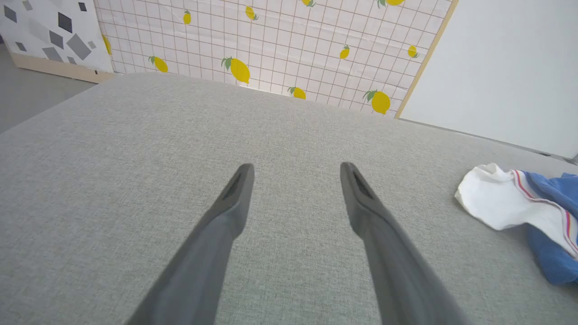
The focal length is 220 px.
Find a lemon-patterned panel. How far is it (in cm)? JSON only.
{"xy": [271, 45], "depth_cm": 82.0}
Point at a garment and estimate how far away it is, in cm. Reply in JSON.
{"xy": [510, 207], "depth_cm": 24.9}
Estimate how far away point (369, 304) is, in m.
0.15
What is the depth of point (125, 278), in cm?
14.3
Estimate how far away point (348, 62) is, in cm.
82.5
